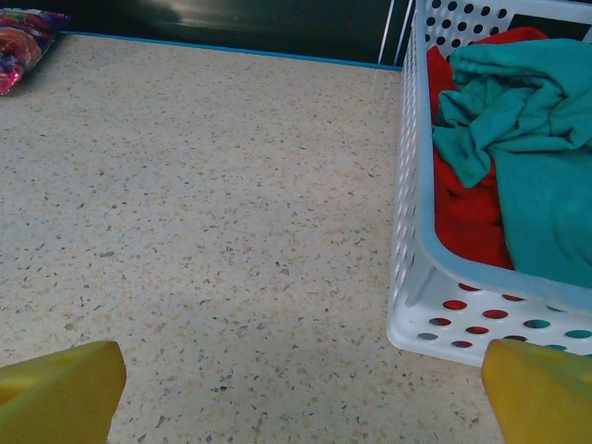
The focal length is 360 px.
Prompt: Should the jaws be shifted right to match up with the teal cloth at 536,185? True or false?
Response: true

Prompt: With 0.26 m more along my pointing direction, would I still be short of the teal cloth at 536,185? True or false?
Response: false

